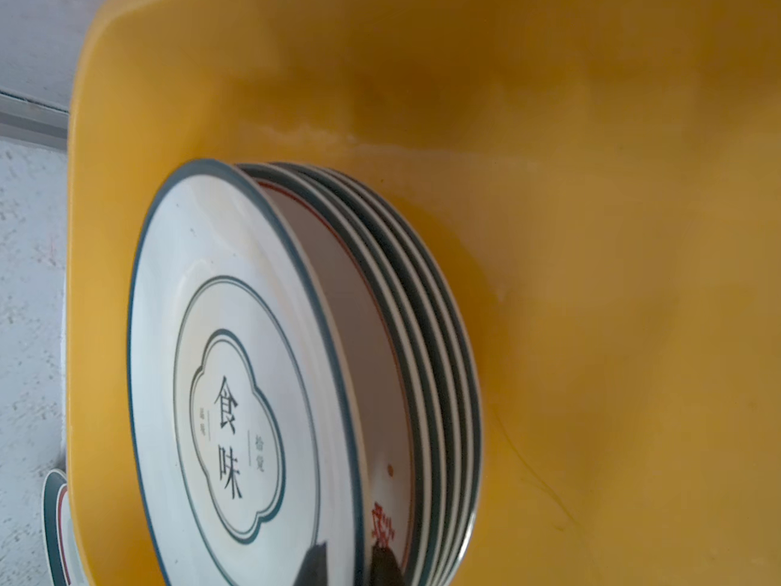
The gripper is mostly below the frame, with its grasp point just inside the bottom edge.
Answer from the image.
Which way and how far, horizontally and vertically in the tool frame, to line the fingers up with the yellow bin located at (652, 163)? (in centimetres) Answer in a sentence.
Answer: The in-plane displacement from the gripper axis to the yellow bin located at (652, 163) amounts to 7.4 cm to the right and 7.9 cm up.
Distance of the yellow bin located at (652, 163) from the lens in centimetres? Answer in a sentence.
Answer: The distance from the camera to the yellow bin located at (652, 163) is 9.7 cm.
